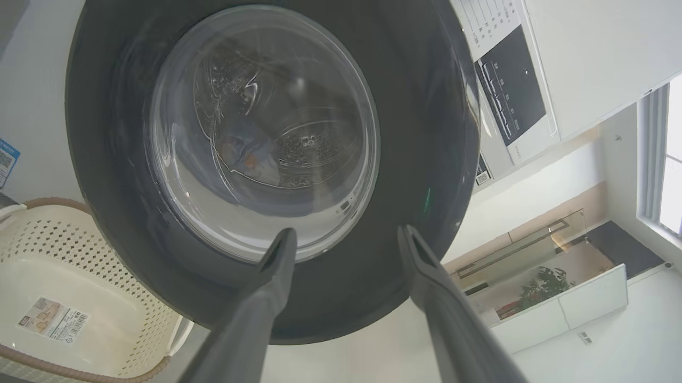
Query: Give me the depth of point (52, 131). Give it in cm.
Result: approx. 31.6cm
